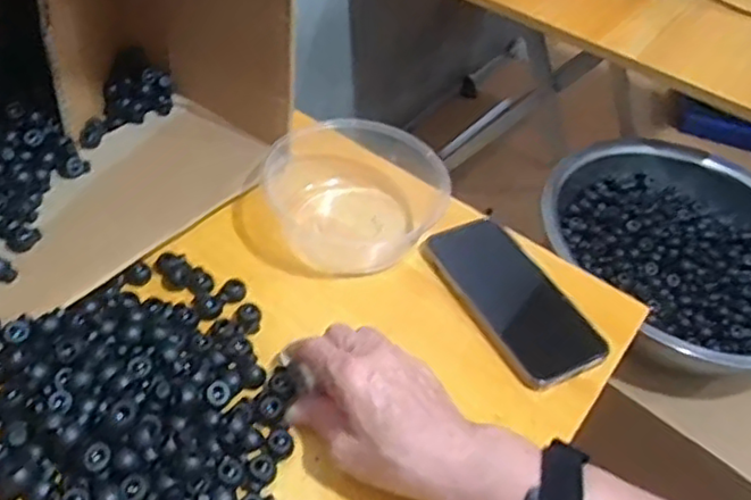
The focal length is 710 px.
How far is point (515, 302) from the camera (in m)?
0.533
